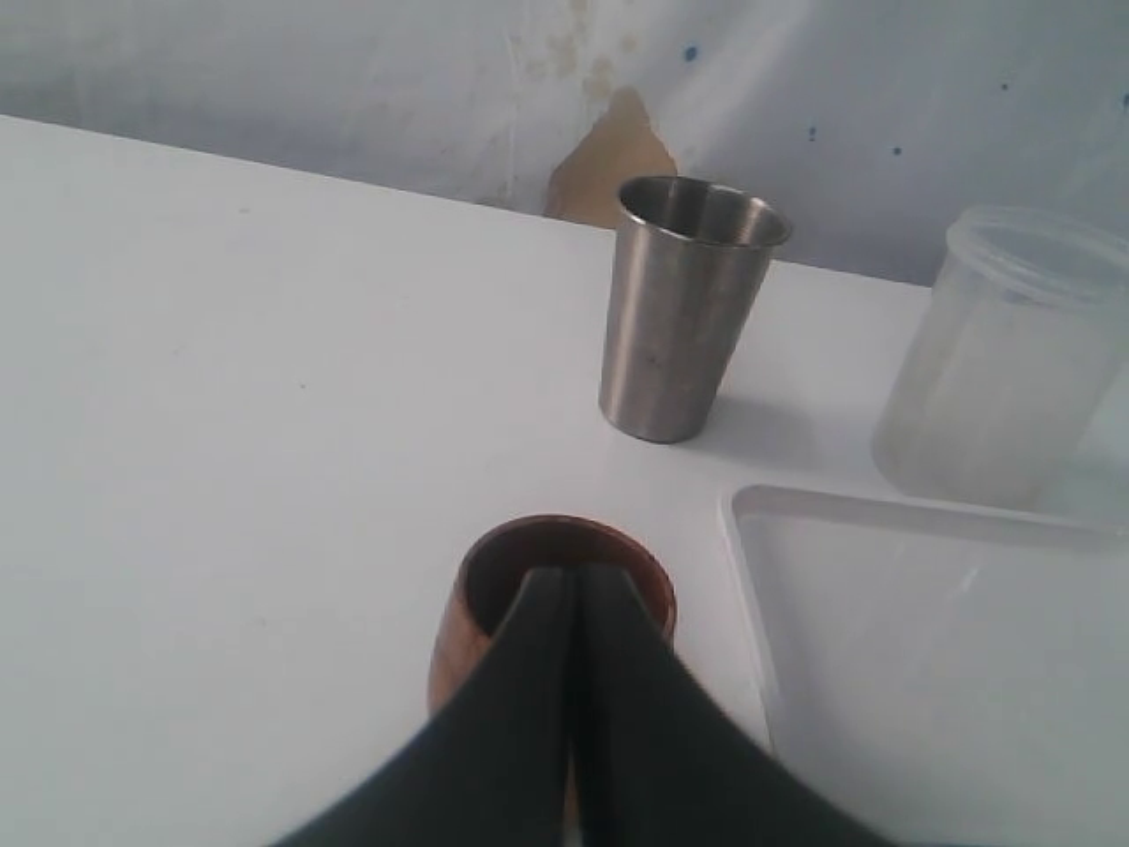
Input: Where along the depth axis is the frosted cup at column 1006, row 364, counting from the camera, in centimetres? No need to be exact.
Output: 42 cm
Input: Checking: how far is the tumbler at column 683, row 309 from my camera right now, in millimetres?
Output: 418 mm
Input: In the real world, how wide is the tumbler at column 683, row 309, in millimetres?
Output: 70 mm
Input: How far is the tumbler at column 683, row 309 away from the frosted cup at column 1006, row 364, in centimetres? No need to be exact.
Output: 16 cm
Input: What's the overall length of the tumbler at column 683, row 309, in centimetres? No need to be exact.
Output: 14 cm
